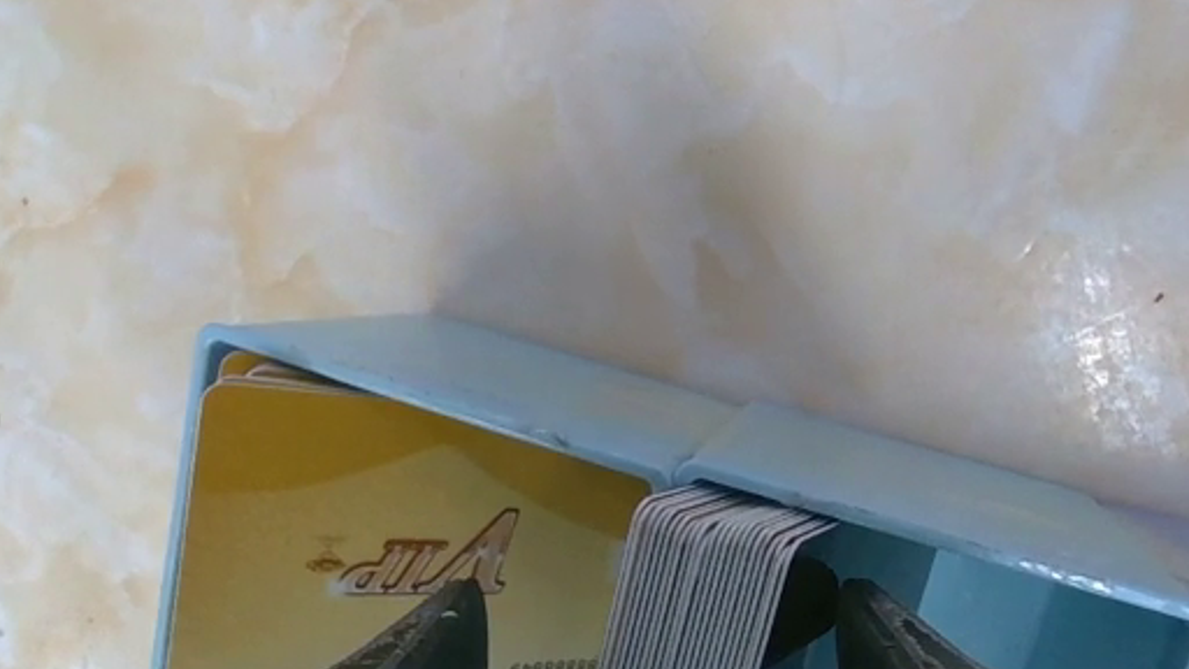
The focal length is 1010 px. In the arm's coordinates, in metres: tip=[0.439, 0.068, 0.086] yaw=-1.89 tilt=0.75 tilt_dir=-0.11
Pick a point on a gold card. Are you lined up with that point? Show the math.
Gold card: at (363, 500)
Spot straight below the gripper: (661, 598)
Gap right in the picture ≈ -0.049 m
Gap up in the picture ≈ 0.012 m
Picture right, in the arm's axes = (cos(yaw), sin(yaw)) = (cos(-1.89), sin(-1.89)) = (-0.314, -0.949)
Picture up, in the arm's axes = (-sin(yaw), cos(yaw)) = (0.949, -0.314)
Move = gap right · picture right + gap up · picture up = -0.049 · (-0.314, -0.949) + 0.012 · (0.949, -0.314) = (0.027, 0.043) m
New position = tip + move = (0.439, 0.068) + (0.027, 0.043) = (0.466, 0.111) m
Distance to move = √(0.027² + 0.043²) = 0.051 m
Lined up (within 0.02 m)? 0.051 ≥ 0.02, so no
